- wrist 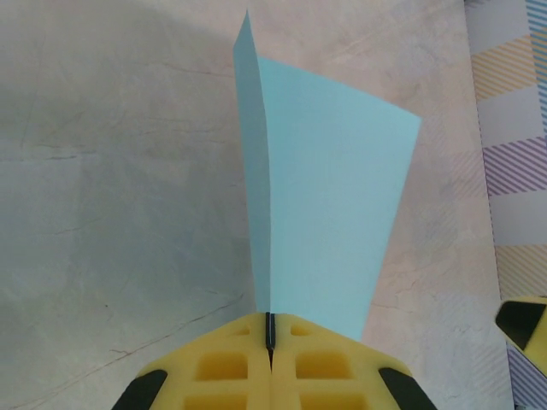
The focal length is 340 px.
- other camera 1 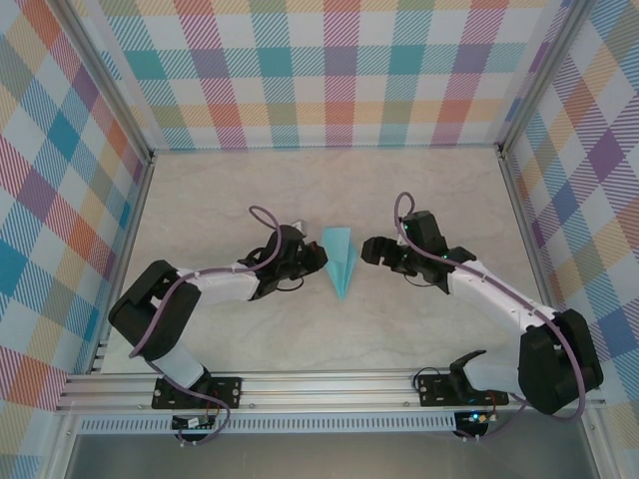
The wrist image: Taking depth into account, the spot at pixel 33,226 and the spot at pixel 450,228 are 413 millimetres apart.
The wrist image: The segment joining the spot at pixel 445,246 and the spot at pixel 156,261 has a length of 345 millimetres.
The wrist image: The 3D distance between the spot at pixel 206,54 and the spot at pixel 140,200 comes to 87 millimetres.
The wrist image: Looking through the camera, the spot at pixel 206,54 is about 176 millimetres away.
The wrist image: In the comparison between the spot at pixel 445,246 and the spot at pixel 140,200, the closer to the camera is the spot at pixel 140,200.
